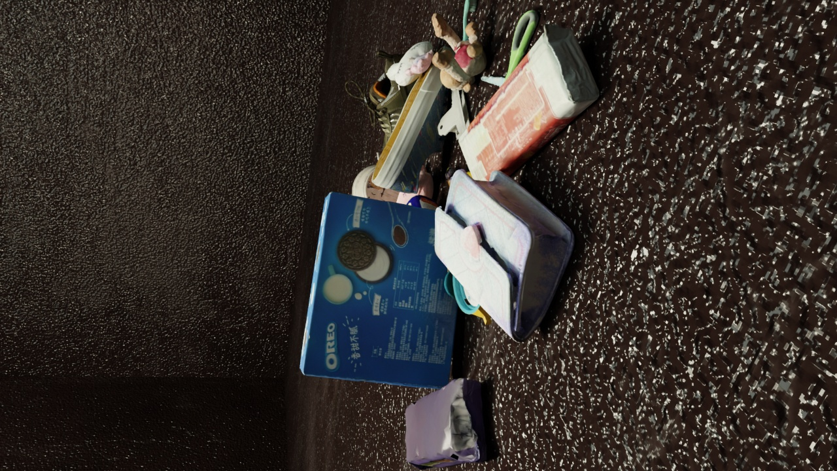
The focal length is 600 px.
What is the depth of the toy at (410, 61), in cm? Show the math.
Endpoints: (391, 80), (430, 42)
True span ≈ 8.2 cm
Span in the image = sqrt((430 - 391)^2 + (80 - 42)^2) = 54 px
Distance from the camera = focal length * true span / span in the image = 600 * 8.2 / 54 = 91.1 cm
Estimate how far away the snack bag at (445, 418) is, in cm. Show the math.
Endpoints: (453, 379), (453, 465)
True span ≈ 11.1 cm
Span in the image = 465 - 379 = 86 px
Distance from the camera = focal length * true span / span in the image = 600 * 11.1 / 86 = 77.4 cm
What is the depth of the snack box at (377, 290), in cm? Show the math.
Endpoints: (397, 203), (371, 382)
True span ≈ 24.2 cm
Span in the image = sqrt((397 - 371)^2 + (382 - 203)^2) = 181 px
Distance from the camera = focal length * true span / span in the image = 600 * 24.2 / 181 = 80.2 cm
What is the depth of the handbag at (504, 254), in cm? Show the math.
Endpoints: (435, 210), (549, 307)
True span ≈ 15.5 cm
Span in the image = sqrt((549 - 435)^2 + (307 - 210)^2) = 150 px
Distance from the camera = focal length * true span / span in the image = 600 * 15.5 / 150 = 62.0 cm
